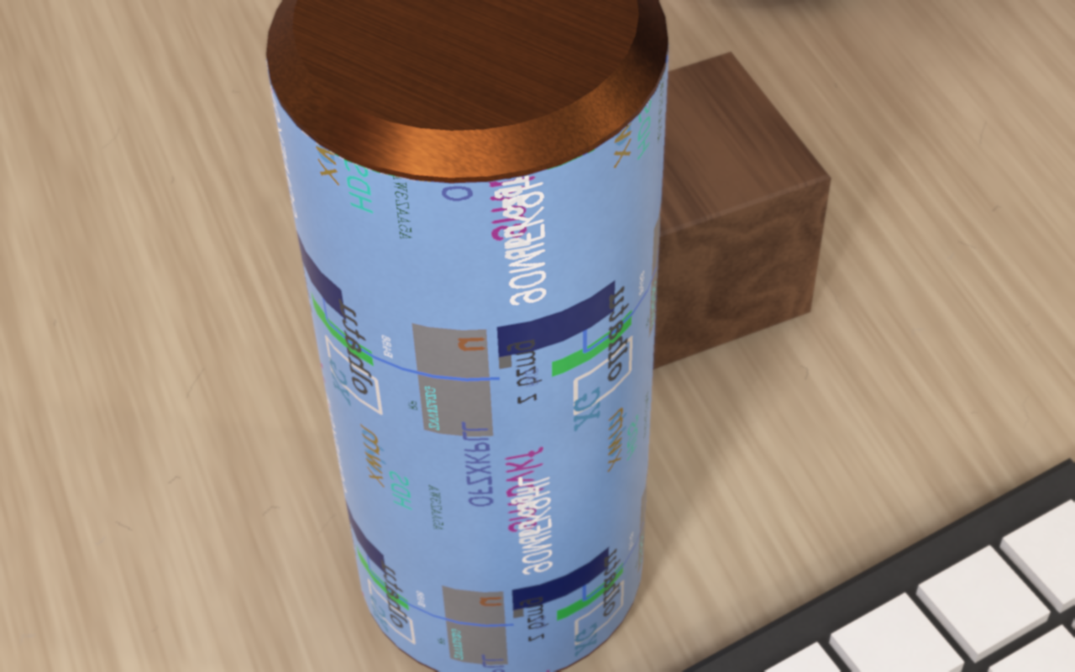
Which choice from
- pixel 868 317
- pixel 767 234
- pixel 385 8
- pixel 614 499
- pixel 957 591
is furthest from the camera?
pixel 868 317

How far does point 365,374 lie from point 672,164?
110 millimetres

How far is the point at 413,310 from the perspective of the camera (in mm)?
233

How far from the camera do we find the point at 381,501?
27.5 centimetres

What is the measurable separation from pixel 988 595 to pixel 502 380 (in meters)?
0.111

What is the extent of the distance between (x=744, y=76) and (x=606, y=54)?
14.0cm

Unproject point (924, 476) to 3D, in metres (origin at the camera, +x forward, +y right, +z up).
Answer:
(0.340, 0.076, -0.028)

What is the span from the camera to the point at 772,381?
1.169 feet

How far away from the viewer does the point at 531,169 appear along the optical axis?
213mm

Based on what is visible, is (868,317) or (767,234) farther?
(868,317)

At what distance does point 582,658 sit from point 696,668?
2.3cm

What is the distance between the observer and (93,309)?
0.372m

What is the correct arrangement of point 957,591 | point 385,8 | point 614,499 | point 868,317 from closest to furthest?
1. point 385,8
2. point 614,499
3. point 957,591
4. point 868,317

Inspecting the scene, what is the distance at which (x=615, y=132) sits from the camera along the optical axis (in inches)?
8.54

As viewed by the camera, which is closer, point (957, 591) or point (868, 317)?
point (957, 591)

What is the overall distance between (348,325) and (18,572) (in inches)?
4.79

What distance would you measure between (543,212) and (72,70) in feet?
0.781

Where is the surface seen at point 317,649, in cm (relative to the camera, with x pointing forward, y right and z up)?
(31.8, -4.0, -5.7)

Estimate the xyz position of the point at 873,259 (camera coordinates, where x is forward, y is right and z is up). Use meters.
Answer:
(0.377, 0.073, 0.017)

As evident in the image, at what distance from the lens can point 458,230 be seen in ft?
0.718

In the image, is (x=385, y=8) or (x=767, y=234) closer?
(x=385, y=8)

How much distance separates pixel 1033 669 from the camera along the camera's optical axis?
0.963 ft

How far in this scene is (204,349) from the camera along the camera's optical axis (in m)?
0.365
